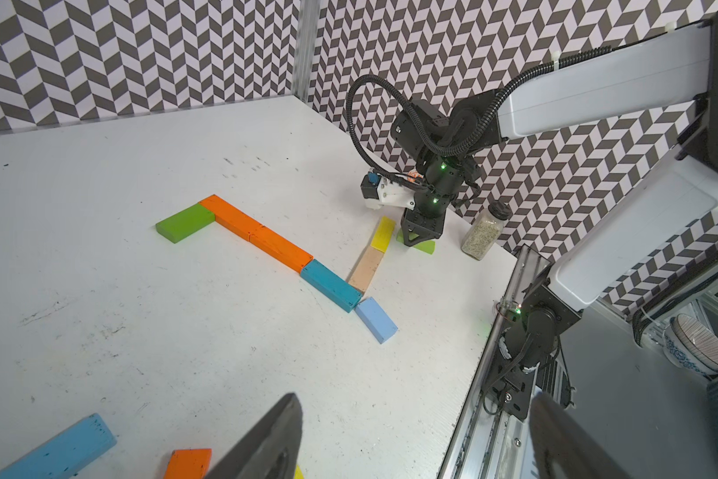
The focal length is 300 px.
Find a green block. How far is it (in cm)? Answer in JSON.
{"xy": [184, 223], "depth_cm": 40.3}
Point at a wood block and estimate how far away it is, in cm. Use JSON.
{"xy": [190, 461], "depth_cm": 25.2}
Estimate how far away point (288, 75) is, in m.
0.782
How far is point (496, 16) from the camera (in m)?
0.573
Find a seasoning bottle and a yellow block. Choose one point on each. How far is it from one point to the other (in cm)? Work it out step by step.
Seasoning bottle: pixel (490, 221), depth: about 56.3 cm
Yellow block: pixel (384, 230), depth: about 55.5 cm
Offset across the image: about 20.0 cm
Depth offset = 56.3 - 55.5 = 0.8 cm
Total distance = sqrt(offset across the image^2 + depth offset^2) = sqrt(20.0^2 + 0.8^2) = 20.0 cm
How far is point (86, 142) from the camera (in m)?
0.443
